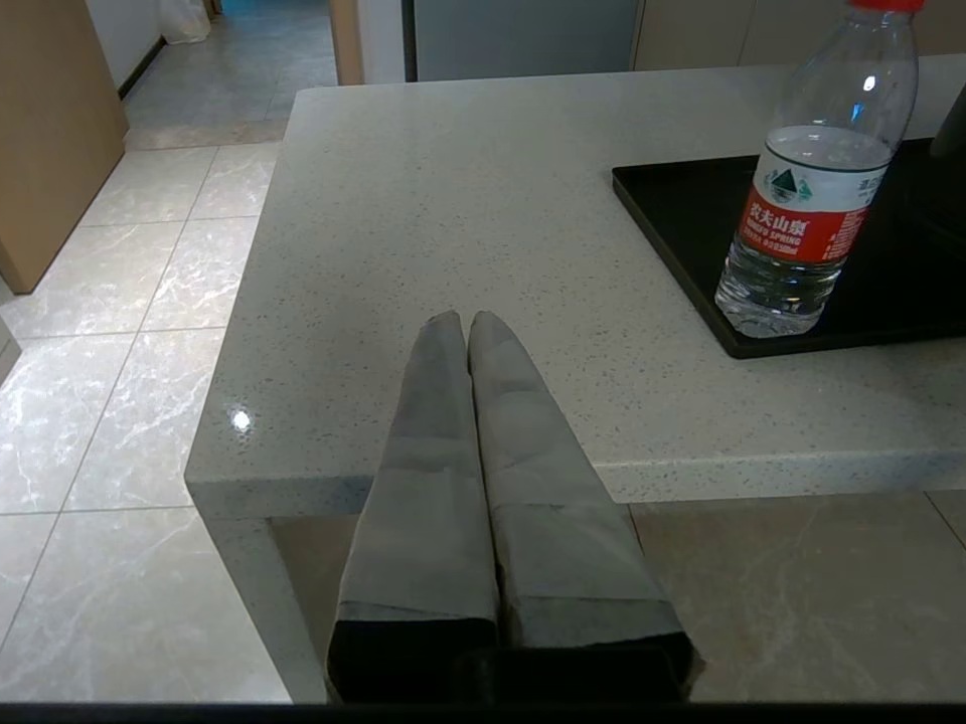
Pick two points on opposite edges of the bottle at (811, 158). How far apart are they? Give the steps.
True size ≈ 6.6 cm
Endpoints: (765, 142), (878, 183)
Size in pixels = sqrt((878 - 765)^2 + (183 - 142)^2) = 120 px
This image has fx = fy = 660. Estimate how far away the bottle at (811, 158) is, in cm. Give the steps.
Distance from the camera = focal length * true size / size in pixels = 660 * 6.6 / 120 = 36.3 cm
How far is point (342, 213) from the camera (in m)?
0.618
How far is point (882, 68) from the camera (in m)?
0.341
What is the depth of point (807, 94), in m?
0.362
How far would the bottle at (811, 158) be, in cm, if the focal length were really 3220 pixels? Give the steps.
Distance from the camera = focal length * true size / size in pixels = 3220 * 6.6 / 120 = 177.1 cm
